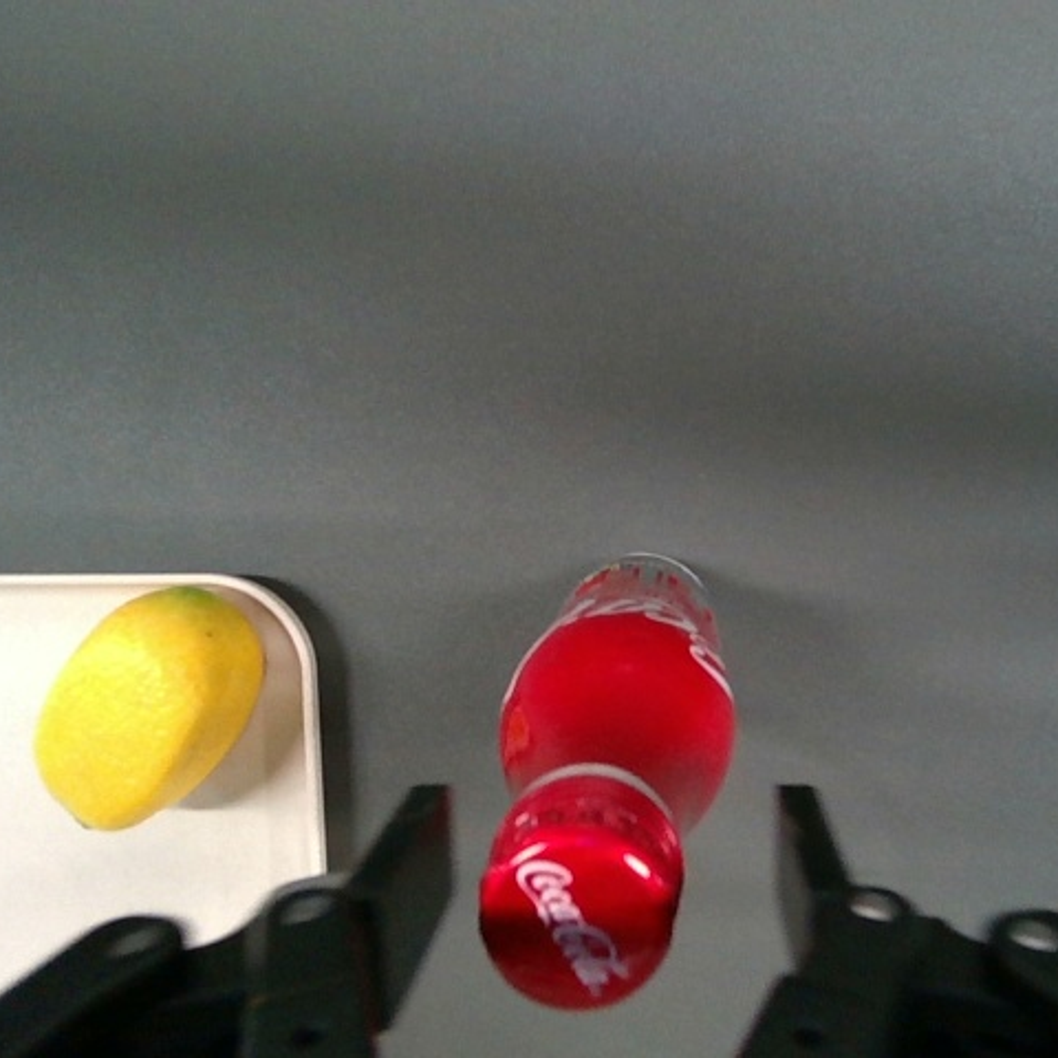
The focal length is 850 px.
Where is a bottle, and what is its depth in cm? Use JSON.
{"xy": [618, 704], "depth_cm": 14.9}
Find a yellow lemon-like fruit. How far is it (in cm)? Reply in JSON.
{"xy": [148, 706], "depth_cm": 23.9}
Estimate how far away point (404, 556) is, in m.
0.291
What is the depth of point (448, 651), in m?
0.293
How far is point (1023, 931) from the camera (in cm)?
9.6
